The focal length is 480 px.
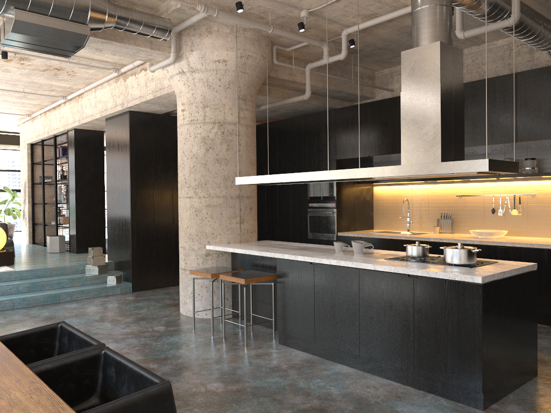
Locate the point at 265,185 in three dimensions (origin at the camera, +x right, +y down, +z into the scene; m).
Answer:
(-0.21, -0.41, 9.36)

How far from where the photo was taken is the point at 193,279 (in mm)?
5592

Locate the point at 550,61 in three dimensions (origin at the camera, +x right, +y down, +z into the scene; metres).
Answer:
(3.71, -1.96, 6.43)

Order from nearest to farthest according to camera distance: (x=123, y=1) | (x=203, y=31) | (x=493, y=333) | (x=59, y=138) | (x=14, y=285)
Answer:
1. (x=493, y=333)
2. (x=123, y=1)
3. (x=203, y=31)
4. (x=14, y=285)
5. (x=59, y=138)

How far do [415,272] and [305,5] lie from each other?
3.52 metres

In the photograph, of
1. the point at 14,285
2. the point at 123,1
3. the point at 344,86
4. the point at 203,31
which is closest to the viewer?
the point at 123,1

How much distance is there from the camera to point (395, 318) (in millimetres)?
3882

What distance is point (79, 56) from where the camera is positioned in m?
7.01

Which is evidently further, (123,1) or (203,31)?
(203,31)

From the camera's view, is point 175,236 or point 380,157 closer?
point 380,157

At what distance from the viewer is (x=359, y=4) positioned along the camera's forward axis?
18.4ft

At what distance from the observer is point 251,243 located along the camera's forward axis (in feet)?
20.3

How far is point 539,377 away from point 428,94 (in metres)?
2.53

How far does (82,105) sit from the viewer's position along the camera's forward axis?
911 cm

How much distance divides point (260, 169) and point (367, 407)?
6.48 m

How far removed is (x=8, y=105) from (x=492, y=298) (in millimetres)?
10606

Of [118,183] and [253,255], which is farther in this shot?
[118,183]

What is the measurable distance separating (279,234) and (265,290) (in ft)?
11.4

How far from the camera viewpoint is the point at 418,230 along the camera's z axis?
314 inches

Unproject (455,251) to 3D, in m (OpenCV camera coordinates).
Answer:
(1.45, 0.36, 3.85)

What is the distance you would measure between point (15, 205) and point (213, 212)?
1117 centimetres

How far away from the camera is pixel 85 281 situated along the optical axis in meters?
7.77

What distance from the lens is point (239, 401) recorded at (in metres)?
3.57
